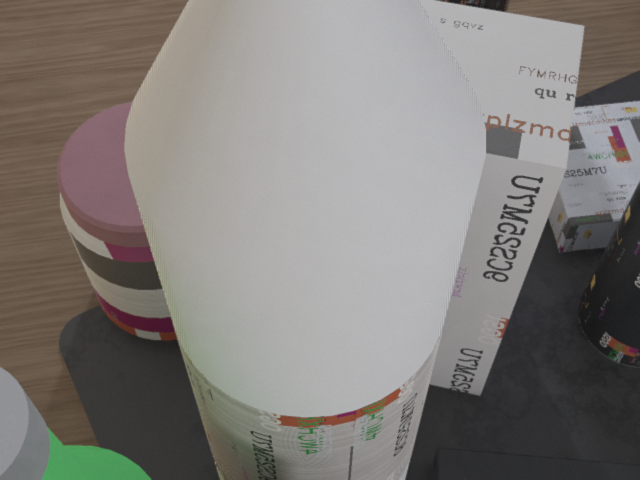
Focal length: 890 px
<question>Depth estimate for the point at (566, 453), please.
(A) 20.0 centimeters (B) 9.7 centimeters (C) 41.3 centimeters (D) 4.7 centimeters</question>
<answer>C</answer>
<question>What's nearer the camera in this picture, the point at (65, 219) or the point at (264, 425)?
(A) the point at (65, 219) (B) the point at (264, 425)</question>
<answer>B</answer>
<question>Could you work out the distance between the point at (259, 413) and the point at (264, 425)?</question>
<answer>0.9 centimeters.</answer>
